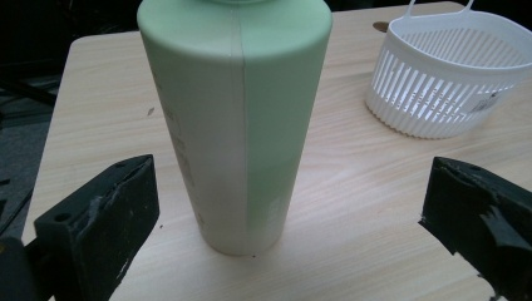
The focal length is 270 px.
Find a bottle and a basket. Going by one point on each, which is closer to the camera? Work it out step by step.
Bottle: pixel (235, 50), depth: about 8.9 cm
Basket: pixel (448, 94), depth: about 27.2 cm
Depths: 8.9 < 27.2
Answer: bottle
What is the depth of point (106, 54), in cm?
41.6
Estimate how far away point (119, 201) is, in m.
0.071
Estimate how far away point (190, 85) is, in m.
0.099
